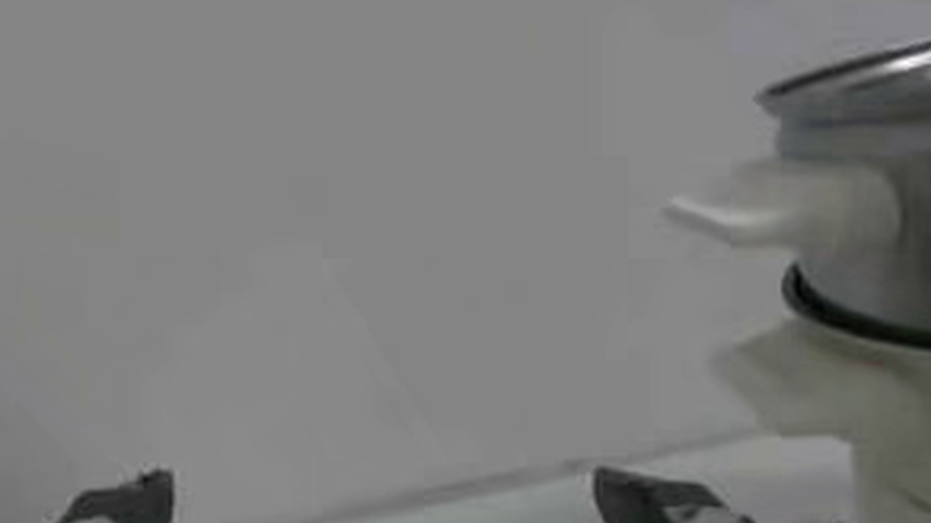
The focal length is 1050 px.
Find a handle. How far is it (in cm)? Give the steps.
Pixel: (821, 208)
Edges: (671, 202), (900, 214)
Apparent span = √((900 − 671)² + (214 − 202)²) = 229 px
Real span ≈ 6.9 cm
Depth = focal length × real span ÷ apparent span = 1050 × 6.9 ÷ 229 = 31.6 cm
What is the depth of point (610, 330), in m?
0.644
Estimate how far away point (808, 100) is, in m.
0.316
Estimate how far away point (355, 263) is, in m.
0.648
